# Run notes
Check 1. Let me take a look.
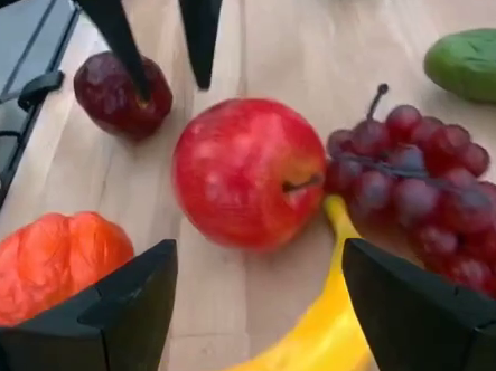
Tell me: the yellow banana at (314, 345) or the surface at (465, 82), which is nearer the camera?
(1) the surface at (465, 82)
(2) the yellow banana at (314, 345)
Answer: 2
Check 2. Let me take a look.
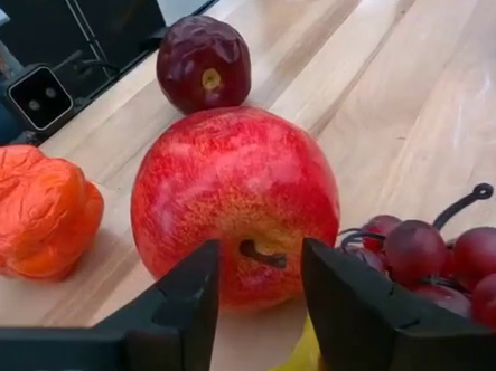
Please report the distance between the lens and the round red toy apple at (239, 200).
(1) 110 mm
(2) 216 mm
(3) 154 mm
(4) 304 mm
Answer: 1
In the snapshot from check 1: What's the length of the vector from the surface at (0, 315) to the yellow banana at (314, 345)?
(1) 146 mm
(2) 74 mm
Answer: 1
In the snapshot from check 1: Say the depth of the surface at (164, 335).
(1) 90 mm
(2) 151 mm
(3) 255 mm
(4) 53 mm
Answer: 1
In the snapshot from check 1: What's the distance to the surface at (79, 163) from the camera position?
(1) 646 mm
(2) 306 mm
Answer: 2
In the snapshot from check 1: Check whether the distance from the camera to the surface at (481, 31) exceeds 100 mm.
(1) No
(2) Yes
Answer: 2
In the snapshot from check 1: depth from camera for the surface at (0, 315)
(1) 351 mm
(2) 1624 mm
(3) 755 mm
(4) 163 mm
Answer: 4
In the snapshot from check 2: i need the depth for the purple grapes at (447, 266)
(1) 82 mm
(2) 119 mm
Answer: 2
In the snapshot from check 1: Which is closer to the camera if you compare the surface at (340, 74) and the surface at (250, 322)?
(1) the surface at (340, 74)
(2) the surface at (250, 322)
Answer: 2
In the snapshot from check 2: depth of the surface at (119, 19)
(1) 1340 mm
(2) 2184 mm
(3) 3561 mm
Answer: 2
